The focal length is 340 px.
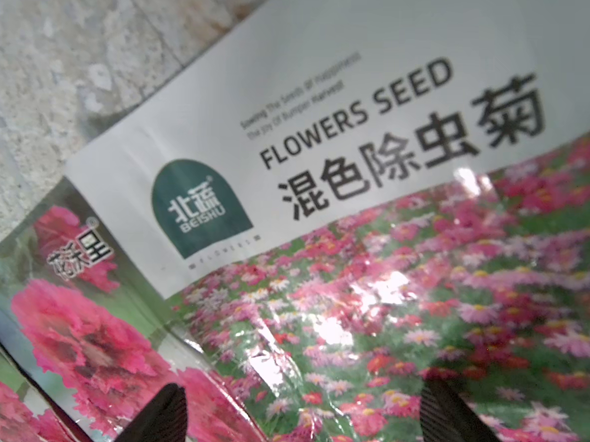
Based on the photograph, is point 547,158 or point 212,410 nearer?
point 547,158

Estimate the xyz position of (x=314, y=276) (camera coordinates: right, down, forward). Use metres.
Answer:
(0.005, 0.013, 0.084)

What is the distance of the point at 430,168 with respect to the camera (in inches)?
2.61

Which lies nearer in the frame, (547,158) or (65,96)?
(547,158)

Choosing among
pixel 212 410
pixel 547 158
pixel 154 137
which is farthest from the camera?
pixel 212 410

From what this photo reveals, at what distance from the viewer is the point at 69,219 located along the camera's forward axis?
10.2cm

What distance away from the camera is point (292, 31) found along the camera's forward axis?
2.45 inches

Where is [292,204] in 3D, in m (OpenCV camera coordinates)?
(0.000, -0.004, 0.078)

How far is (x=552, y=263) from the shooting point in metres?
0.068

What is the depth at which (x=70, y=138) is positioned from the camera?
0.291ft

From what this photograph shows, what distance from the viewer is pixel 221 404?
12.2 cm

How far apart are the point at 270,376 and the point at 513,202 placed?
3.19 inches

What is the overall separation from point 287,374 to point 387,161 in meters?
0.068

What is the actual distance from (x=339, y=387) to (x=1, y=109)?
119 millimetres

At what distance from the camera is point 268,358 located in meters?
0.102

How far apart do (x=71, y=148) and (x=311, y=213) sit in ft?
0.222

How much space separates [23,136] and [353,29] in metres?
0.094

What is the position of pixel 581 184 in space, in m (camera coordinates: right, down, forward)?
(0.052, -0.006, 0.060)

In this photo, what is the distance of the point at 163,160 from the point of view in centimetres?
8.3

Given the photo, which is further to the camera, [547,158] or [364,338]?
[364,338]

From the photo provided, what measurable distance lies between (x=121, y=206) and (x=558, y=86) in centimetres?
10.2

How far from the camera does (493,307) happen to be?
2.92 inches

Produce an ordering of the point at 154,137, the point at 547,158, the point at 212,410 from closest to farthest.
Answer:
the point at 547,158 < the point at 154,137 < the point at 212,410
